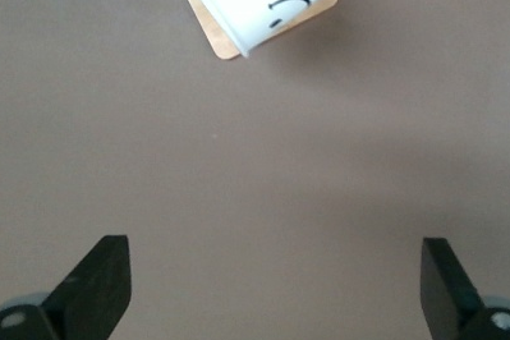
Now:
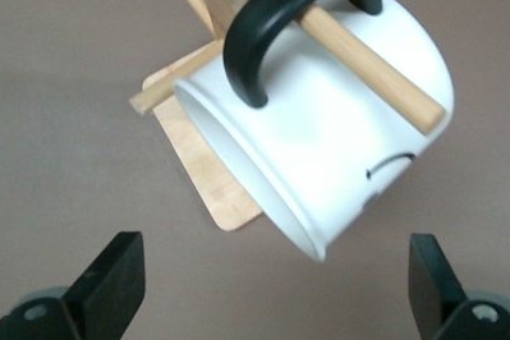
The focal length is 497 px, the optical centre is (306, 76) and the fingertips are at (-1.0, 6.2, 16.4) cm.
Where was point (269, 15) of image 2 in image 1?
out of view
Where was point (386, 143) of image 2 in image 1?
out of view
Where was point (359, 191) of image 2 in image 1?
[267, 17]
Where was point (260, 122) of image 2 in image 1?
out of view
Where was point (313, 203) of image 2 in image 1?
[236, 23]
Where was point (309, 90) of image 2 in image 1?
out of view
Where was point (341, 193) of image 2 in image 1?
[254, 17]
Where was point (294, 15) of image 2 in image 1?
out of view
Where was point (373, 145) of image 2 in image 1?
out of view
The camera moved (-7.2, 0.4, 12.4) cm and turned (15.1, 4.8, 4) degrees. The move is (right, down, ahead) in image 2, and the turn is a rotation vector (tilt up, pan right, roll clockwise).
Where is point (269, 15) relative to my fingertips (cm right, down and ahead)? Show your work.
In image 1: out of view, so can't triangulate
Depth by eye ≈ 15.2 cm
Right of the camera = (x - centre x) * depth / focal length = (269 - 306) * 15.2 / 497 = -1.1 cm
Down from the camera = (y - centre y) * depth / focal length = (15 - 76) * 15.2 / 497 = -1.9 cm
Offset = (right, down, depth) - fingertips = (-1.1, -1.9, 15.2) - (-1.0, 6.2, 16.4) = (-0.1, -8.1, -1.2) cm
Would closing now pinch that exact spot? no
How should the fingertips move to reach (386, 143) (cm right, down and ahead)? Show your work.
In image 1: out of view, so can't triangulate
Depth by eye ≈ 18.5 cm
Right of the camera = (x - centre x) * depth / focal length = (386 - 306) * 18.5 / 497 = 3.0 cm
Down from the camera = (y - centre y) * depth / focal length = (143 - 76) * 18.5 / 497 = 2.5 cm
Offset = (right, down, depth) - fingertips = (3.0, 2.5, 18.5) - (-1.0, 6.2, 16.4) = (4.0, -3.7, 2.1) cm
Would closing now pinch that exact spot? no
